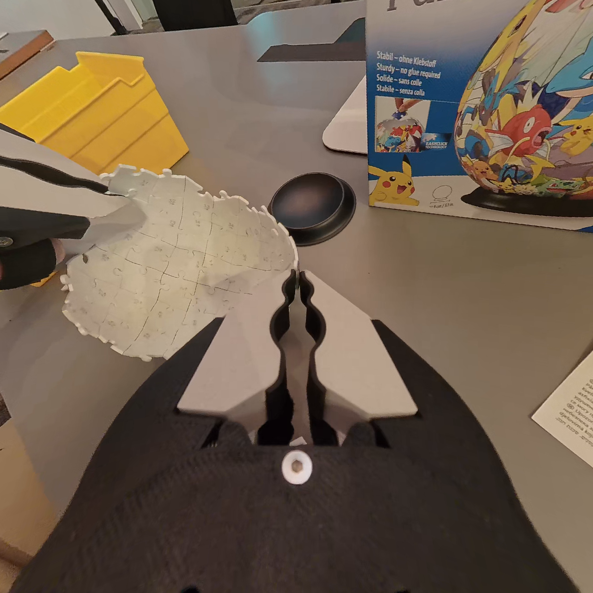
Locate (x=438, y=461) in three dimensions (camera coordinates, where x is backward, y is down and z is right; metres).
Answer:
(-0.054, 0.036, 0.031)

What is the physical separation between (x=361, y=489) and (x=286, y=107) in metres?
0.422

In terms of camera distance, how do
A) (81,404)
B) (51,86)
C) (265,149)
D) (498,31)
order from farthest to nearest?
(51,86) > (265,149) > (81,404) > (498,31)

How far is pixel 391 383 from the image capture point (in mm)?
71

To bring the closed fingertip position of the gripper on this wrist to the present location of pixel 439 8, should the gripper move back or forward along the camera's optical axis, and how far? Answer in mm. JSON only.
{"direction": "back", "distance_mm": 42}

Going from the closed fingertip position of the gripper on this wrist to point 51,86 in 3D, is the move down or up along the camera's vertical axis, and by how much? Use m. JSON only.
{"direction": "up", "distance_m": 0.289}

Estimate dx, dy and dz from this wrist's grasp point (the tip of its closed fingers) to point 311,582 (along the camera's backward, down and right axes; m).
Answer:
(0.116, 0.057, 0.002)

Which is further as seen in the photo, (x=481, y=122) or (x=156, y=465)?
(x=481, y=122)

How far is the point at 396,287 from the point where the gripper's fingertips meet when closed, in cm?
8.5

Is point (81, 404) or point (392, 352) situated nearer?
point (392, 352)

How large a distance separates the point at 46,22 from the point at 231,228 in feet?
17.332

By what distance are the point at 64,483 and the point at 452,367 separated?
29.4 centimetres

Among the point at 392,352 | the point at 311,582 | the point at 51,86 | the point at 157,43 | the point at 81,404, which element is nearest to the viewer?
the point at 311,582

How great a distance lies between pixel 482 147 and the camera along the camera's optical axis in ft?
0.497

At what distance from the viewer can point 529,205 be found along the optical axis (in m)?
0.170

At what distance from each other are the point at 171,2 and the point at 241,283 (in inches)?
52.93

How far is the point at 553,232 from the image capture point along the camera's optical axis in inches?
6.96

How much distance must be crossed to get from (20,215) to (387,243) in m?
0.220

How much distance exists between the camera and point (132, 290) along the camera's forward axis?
0.603 feet

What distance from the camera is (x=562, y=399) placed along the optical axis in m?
0.136

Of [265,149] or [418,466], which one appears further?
[265,149]

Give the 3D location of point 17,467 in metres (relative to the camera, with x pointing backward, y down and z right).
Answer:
(-0.215, 0.147, -0.241)

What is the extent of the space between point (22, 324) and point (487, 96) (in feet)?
1.529

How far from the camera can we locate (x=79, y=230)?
131 mm

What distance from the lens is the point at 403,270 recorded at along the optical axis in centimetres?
19.5

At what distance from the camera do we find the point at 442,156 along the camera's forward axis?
0.541 ft

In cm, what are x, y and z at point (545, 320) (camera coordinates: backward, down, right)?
(-15.5, 1.5, 15.5)
